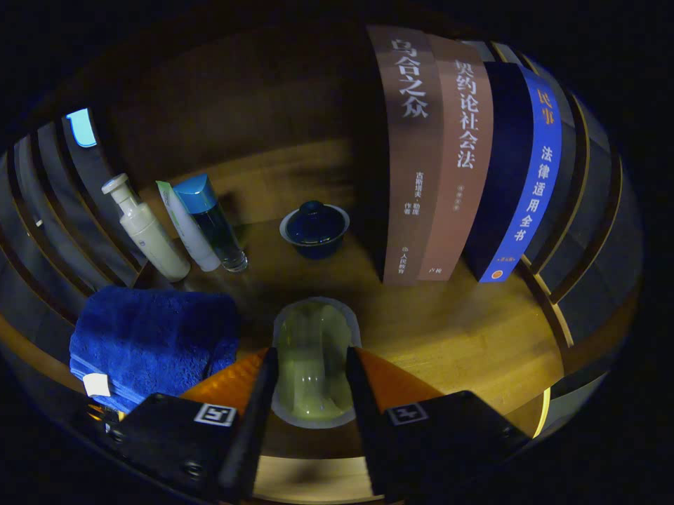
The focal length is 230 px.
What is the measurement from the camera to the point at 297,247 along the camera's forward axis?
0.236 meters

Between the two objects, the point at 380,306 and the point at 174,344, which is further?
the point at 380,306

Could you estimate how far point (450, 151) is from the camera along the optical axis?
119 mm

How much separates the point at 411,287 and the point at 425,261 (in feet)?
0.127

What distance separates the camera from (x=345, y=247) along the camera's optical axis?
0.902 feet

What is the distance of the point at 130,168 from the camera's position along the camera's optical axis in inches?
8.82

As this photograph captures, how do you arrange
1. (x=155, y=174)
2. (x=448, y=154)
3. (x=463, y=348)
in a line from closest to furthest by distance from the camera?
(x=448, y=154)
(x=463, y=348)
(x=155, y=174)

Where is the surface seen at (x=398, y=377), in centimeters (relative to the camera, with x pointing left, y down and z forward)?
(-3.2, 7.0, 9.5)

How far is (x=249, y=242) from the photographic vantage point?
11.90 inches

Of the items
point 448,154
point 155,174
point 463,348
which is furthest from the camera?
point 155,174

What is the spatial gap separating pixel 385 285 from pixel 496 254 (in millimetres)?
119

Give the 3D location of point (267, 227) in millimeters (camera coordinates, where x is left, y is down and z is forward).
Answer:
(100, -42, 323)

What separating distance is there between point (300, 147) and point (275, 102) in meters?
0.077

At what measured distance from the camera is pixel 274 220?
1.094 feet

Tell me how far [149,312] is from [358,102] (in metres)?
0.336

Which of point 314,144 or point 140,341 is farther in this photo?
point 314,144

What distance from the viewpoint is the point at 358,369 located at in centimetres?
11.0

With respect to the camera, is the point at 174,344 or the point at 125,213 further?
the point at 125,213

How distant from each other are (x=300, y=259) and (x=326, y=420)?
200mm

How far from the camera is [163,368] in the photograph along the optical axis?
0.110 meters

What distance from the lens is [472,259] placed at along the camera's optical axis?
0.729ft

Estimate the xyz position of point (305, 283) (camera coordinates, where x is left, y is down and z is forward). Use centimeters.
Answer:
(3.3, 3.7, 24.2)

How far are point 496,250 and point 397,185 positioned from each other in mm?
122
